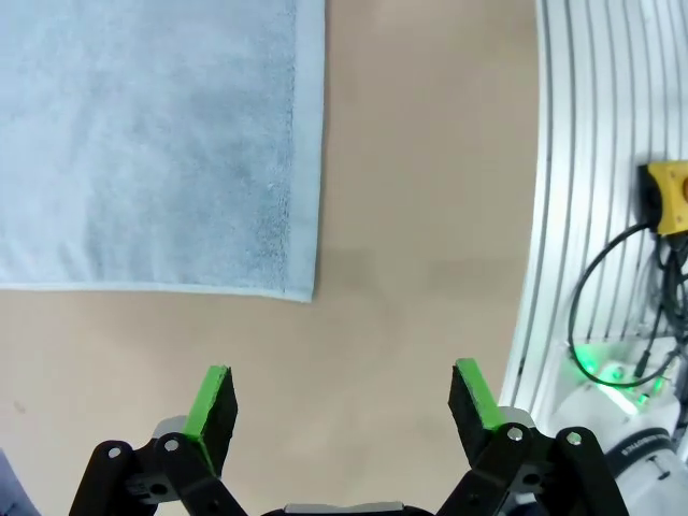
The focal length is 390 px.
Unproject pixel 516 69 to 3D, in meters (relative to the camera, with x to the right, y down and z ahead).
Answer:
(0.114, -0.129, 0.217)

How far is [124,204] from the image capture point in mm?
252

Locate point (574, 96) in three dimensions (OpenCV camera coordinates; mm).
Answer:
(250, -182, 340)

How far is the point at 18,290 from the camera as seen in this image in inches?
10.91

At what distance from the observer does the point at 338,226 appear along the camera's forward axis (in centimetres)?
25.1

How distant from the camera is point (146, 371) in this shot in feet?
0.947

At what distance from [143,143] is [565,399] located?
1.728 ft

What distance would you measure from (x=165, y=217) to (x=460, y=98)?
214mm

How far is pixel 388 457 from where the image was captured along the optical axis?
0.300m

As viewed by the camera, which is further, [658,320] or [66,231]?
[658,320]

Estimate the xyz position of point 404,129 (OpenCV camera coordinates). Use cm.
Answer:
(3.9, -8.5, 23.3)

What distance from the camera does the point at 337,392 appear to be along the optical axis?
28.4 centimetres

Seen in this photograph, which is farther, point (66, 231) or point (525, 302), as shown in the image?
point (525, 302)

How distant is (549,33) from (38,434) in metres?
0.736

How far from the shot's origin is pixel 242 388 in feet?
0.942

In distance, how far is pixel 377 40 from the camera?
0.715 ft

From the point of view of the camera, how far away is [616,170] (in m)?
0.359

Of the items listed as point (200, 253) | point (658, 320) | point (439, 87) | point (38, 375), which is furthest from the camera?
point (658, 320)

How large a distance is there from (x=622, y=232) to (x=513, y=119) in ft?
0.891

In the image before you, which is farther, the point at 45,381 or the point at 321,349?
the point at 45,381

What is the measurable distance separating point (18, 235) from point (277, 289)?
0.250 m

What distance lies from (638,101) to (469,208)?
32.0cm

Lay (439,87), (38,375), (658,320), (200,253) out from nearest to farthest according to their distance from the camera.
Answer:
(439,87)
(200,253)
(38,375)
(658,320)
